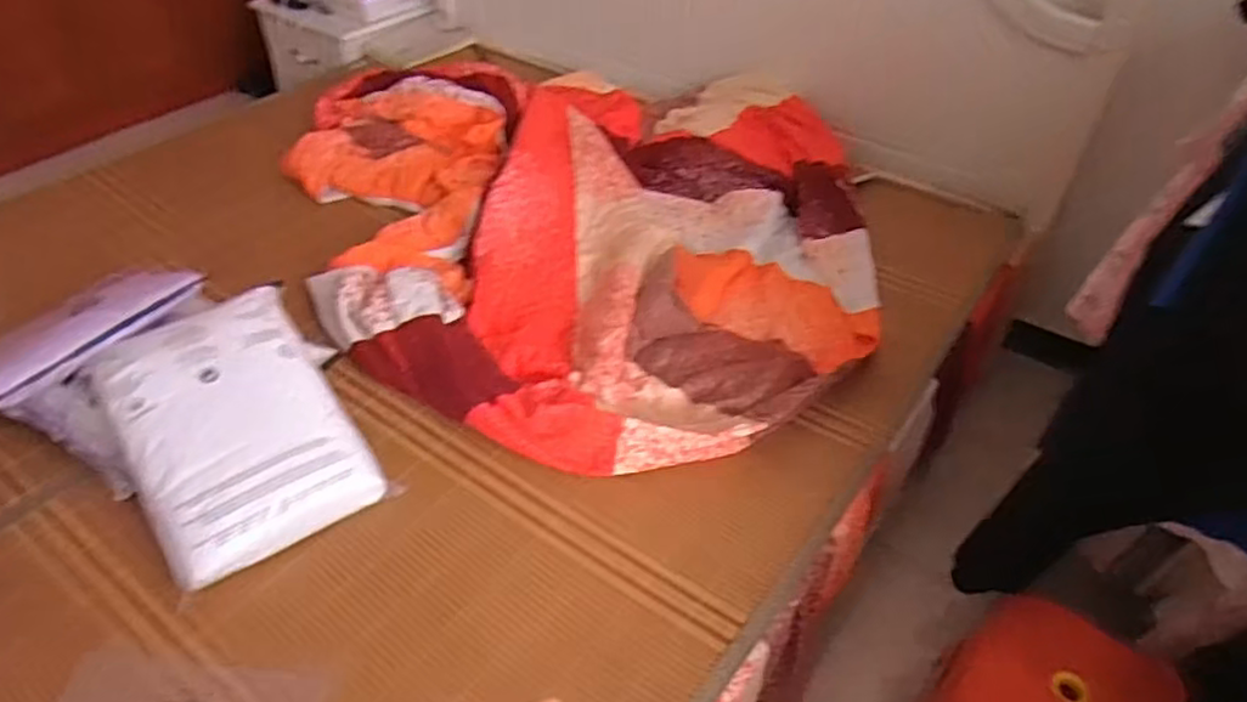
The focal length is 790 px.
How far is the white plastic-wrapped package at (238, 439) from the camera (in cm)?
106.3
